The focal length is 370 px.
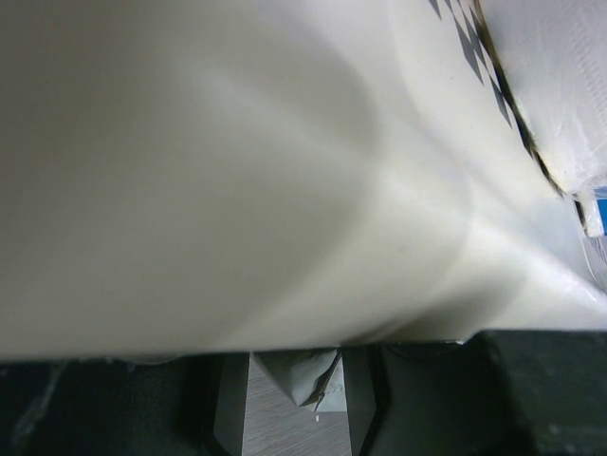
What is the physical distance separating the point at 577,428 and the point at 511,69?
11.7cm

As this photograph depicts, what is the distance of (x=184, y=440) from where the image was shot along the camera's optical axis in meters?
0.07

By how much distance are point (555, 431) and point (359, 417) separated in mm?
72

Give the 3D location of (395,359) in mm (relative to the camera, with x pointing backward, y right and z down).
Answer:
(-61, 15, 21)

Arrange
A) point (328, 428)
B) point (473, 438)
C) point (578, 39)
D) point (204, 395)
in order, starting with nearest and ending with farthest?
point (473, 438) → point (204, 395) → point (578, 39) → point (328, 428)

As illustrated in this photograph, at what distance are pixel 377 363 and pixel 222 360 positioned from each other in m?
0.04

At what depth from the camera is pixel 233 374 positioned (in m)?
0.10

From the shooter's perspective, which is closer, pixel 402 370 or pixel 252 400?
pixel 402 370

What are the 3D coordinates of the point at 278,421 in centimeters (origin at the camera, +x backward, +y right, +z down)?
(-29.8, -2.1, 15.4)

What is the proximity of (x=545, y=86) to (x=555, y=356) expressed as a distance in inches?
4.46

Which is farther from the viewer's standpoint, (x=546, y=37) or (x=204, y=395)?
(x=546, y=37)

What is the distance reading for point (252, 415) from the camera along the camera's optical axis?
28.1 cm

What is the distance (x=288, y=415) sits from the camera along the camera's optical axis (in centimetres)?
30.7

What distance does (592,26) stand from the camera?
10.1 cm

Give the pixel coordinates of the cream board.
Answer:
(238,171)

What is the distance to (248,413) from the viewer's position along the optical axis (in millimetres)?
278

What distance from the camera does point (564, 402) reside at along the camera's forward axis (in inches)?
1.20

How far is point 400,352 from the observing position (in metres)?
0.07
